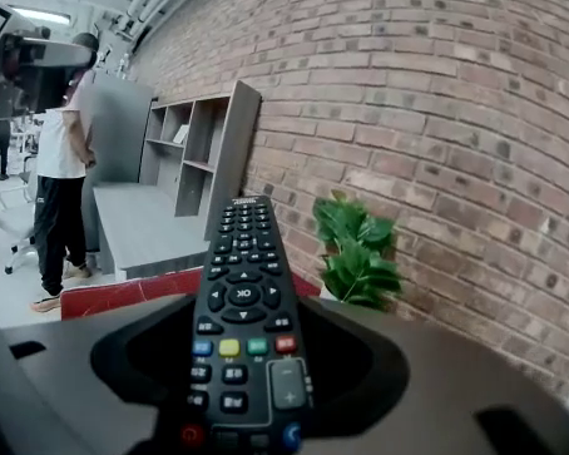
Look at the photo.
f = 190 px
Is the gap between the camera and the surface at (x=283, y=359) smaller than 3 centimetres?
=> no
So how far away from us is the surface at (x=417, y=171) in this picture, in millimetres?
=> 419 millimetres
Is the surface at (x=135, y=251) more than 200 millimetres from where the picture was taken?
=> yes
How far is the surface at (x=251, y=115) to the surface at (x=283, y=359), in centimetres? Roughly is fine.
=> 74 centimetres
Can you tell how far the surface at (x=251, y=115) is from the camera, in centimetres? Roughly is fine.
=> 63 centimetres
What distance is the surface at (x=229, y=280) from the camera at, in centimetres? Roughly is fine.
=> 9 centimetres
